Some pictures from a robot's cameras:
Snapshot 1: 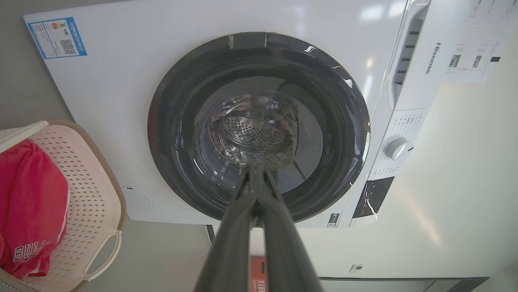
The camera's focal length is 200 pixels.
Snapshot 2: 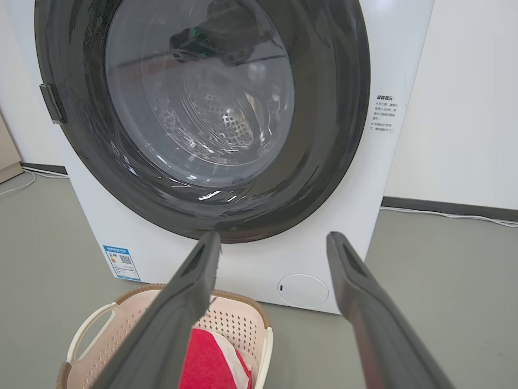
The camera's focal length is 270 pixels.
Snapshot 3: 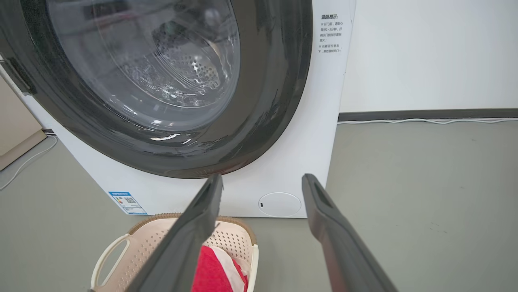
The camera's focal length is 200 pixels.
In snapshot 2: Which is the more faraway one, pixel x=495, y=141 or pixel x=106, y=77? Pixel x=495, y=141
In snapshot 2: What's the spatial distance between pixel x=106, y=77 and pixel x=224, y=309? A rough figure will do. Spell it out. Forty-five centimetres
